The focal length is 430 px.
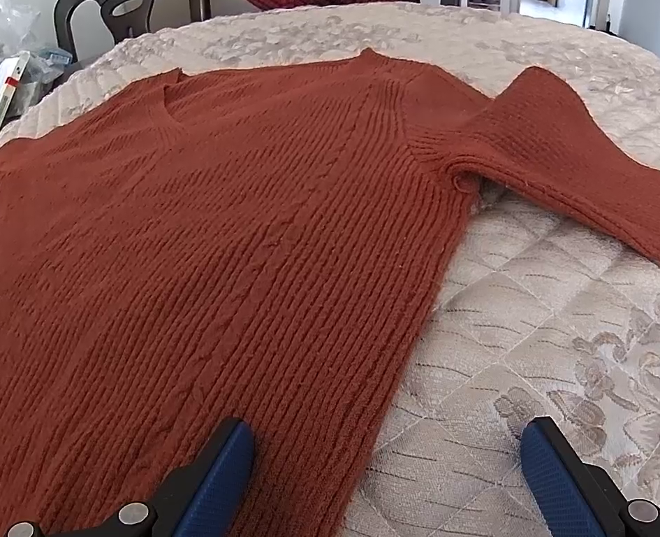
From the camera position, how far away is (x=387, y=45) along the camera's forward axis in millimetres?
374

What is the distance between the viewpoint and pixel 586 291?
5.57 inches

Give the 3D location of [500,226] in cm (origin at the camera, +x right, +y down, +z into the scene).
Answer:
(7.2, -1.9, 17.2)

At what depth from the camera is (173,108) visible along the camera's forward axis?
0.307 m

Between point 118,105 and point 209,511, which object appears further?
point 118,105

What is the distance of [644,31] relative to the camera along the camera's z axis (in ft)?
6.491

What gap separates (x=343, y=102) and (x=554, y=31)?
1.189 ft

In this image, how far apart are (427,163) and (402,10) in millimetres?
431

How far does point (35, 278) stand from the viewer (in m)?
0.175

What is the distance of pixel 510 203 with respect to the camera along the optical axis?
0.593ft

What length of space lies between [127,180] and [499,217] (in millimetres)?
202

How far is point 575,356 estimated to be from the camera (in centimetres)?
12.3

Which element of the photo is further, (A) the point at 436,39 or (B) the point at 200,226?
(A) the point at 436,39

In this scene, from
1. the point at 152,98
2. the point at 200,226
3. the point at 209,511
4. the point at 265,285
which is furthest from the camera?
the point at 152,98

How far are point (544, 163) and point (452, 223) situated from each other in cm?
6.0

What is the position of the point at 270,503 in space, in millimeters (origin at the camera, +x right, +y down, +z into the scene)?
(-17, 61, 100)

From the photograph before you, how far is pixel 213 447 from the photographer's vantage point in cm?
9.5

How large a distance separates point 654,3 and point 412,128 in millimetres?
3003

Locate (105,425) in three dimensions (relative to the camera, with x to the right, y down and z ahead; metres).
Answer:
(-0.074, 0.048, 0.118)

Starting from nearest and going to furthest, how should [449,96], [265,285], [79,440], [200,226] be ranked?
[79,440] → [265,285] → [200,226] → [449,96]

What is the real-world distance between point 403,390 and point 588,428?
0.059m

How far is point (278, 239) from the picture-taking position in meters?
0.166

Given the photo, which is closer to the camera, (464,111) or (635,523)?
(635,523)
